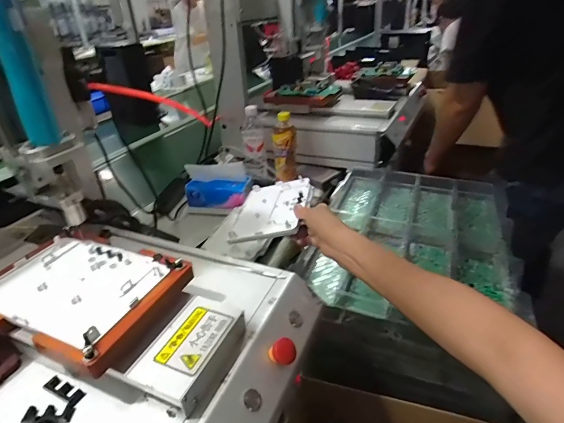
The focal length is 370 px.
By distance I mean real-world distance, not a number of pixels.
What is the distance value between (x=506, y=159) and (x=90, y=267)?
129.0cm

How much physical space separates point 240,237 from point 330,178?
1.582 feet

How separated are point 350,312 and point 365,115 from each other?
66.6cm

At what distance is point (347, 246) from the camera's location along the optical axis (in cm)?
50.9

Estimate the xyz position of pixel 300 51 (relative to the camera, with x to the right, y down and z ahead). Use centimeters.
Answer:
(6.1, -53.2, 123.1)

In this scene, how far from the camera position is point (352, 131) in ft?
3.347

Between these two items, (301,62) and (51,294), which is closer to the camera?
(51,294)

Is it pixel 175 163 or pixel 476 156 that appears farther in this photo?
pixel 175 163

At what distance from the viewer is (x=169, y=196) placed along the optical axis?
3.164 feet

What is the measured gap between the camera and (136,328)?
0.383 meters

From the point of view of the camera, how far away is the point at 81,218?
470mm

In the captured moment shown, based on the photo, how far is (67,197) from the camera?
45.4cm

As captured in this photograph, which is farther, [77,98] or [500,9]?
[500,9]

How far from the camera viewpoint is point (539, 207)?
36.77 inches

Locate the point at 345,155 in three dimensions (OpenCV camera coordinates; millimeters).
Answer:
(183, -161, 1070)

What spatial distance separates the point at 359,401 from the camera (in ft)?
2.070

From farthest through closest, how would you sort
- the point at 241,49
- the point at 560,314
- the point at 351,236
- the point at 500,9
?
the point at 560,314 > the point at 241,49 > the point at 500,9 > the point at 351,236

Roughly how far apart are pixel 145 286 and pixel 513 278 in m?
0.567

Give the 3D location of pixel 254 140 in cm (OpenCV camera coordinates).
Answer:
(-7.6, -19.6, 102.5)

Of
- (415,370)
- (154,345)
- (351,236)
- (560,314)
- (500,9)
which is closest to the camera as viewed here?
(154,345)

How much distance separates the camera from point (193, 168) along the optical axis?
3.083 ft

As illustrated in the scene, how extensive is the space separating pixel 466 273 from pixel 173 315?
1.706ft

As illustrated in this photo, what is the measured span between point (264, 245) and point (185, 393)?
42.9 cm
